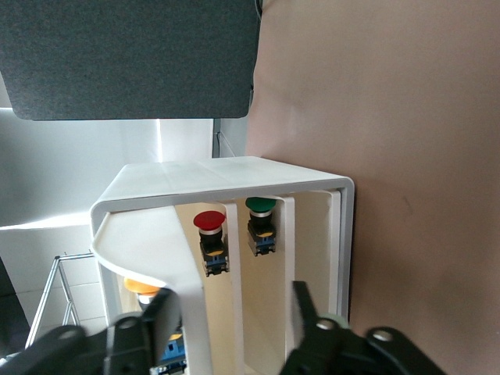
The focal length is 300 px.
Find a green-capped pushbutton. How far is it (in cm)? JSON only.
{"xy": [259, 205], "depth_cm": 37.8}
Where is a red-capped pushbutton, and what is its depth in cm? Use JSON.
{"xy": [208, 220], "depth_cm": 36.9}
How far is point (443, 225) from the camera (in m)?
0.263
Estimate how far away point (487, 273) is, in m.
0.229
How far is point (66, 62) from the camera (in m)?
2.274
